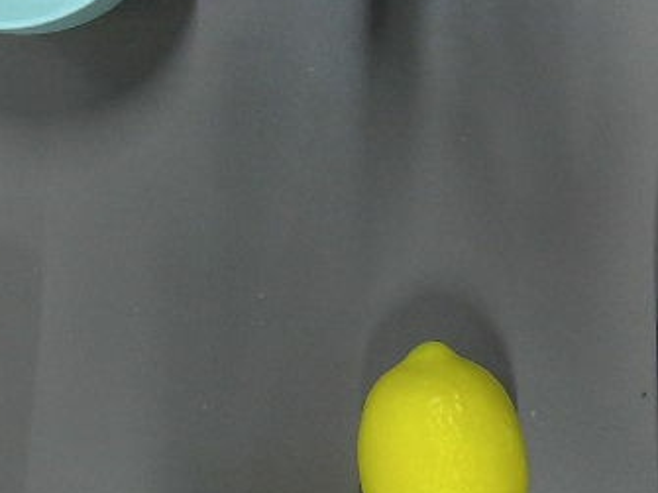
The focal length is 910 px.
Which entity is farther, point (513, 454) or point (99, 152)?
point (99, 152)

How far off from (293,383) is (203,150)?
11.0cm

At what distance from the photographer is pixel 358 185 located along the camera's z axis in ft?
1.295

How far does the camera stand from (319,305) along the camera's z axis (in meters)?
0.393

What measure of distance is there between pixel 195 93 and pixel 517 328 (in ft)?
0.572

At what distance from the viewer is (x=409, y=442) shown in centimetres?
32.7

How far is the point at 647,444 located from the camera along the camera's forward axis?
377 mm

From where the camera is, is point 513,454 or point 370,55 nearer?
point 513,454

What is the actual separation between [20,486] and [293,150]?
19.1 cm

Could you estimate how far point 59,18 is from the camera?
35.7 centimetres

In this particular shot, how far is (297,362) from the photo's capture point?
1.286ft

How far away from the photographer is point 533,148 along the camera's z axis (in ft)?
1.276

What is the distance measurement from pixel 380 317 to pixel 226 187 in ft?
0.289

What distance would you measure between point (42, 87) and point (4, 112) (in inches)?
0.82

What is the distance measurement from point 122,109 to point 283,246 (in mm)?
96

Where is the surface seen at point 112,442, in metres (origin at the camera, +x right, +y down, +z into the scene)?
(-0.095, 0.086, 0.397)

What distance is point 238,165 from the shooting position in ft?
1.312

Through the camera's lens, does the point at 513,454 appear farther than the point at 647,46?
No

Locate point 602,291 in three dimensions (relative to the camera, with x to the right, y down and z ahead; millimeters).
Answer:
(114, 19, 383)

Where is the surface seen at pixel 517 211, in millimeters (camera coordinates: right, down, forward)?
(80, -15, 388)

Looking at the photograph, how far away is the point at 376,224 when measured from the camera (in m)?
0.393
